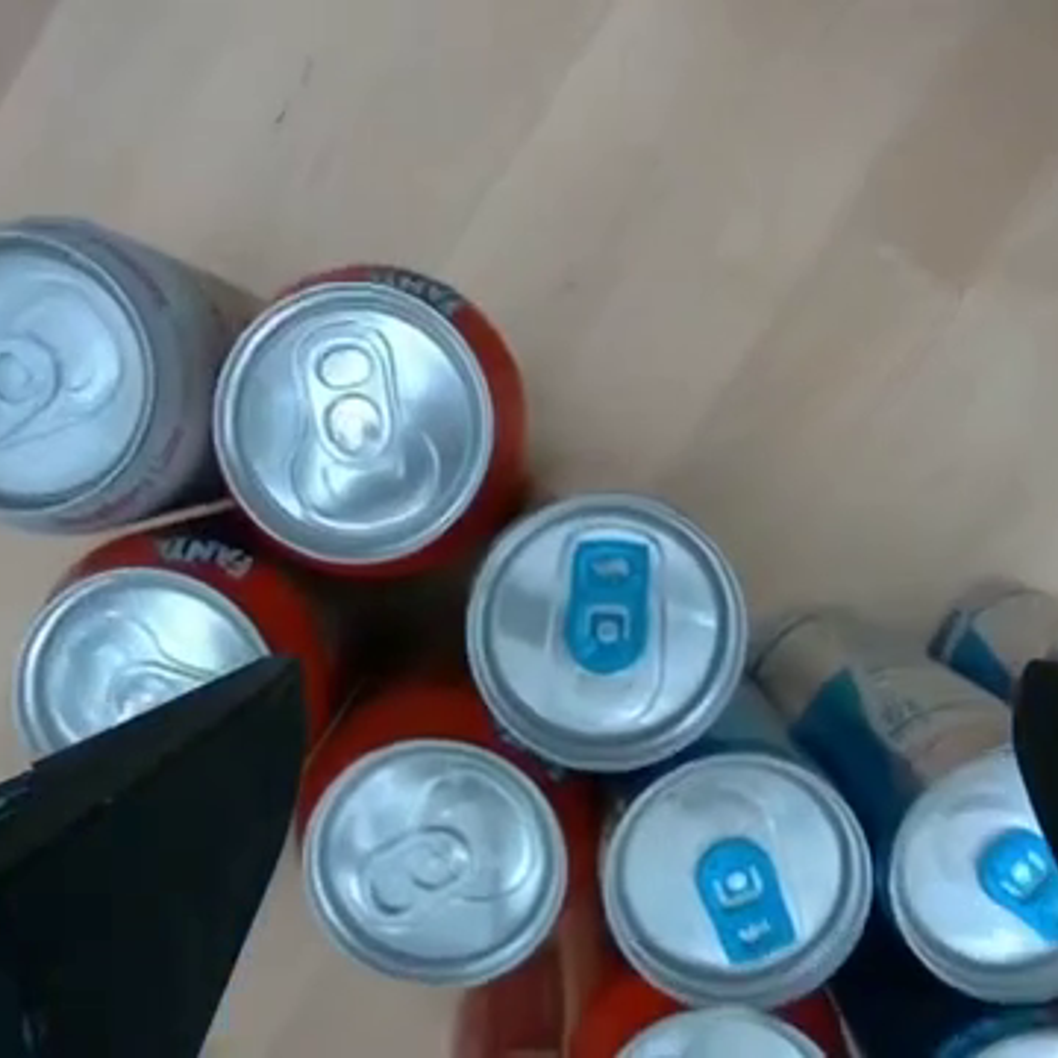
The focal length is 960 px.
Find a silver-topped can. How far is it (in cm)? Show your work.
Pixel: (988, 915)
Opposite edges: (932, 788), (1028, 1003)
Size in the image = sqrt((1028 - 932)^2 + (1003 - 788)^2) = 235 px
Real size ≈ 4.8 cm
Distance from the camera = focal length * real size / size in the image = 960 * 4.8 / 235 = 19.6 cm
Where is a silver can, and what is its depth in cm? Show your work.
Pixel: (609, 630)
Opposite edges: (468, 633), (745, 633)
Size in the image = 745 - 468 = 277 px
Real size ≈ 5.3 cm
Distance from the camera = focal length * real size / size in the image = 960 * 5.3 / 277 = 18.4 cm
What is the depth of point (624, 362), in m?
0.306
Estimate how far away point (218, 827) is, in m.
0.086
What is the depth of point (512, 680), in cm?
18.1
